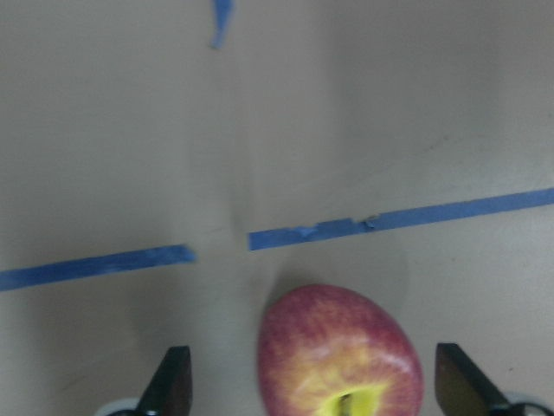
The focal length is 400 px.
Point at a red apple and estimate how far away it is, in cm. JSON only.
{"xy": [335, 357], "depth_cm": 16.8}
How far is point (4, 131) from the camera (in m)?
0.189
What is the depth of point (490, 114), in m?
0.228
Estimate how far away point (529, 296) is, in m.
0.252
